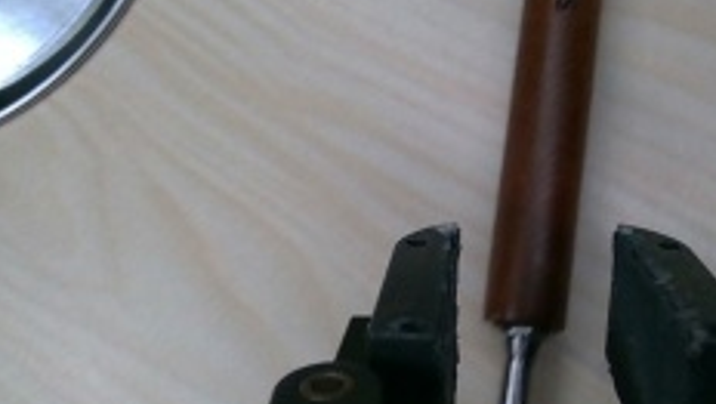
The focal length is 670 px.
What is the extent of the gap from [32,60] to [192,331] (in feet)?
0.273

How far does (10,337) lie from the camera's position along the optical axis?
0.568 ft

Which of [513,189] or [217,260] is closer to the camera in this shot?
[513,189]

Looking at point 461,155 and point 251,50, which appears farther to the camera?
point 251,50

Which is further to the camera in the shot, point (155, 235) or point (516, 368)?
point (155, 235)

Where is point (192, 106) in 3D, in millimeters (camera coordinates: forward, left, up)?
(175, 40, 23)

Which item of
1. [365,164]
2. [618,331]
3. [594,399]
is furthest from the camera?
[365,164]

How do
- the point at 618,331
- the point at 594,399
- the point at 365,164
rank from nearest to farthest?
1. the point at 618,331
2. the point at 594,399
3. the point at 365,164

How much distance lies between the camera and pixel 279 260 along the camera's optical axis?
0.160 m

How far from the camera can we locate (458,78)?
0.522 feet

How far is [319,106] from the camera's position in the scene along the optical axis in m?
0.167

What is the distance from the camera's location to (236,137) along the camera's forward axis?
0.558 feet

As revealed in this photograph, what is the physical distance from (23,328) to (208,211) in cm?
5.2

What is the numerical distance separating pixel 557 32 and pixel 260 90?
0.239ft

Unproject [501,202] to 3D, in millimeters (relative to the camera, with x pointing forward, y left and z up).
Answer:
(144, -32, 0)

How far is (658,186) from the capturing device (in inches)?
5.56

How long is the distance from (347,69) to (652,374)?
112 millimetres

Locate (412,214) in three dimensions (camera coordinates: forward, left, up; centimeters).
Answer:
(15.5, -1.3, -0.3)

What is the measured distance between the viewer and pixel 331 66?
0.168 meters

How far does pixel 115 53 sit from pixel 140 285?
61mm

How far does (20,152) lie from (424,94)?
10.3cm

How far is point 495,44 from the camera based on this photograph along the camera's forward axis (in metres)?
0.159

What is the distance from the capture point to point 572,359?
13.8 cm
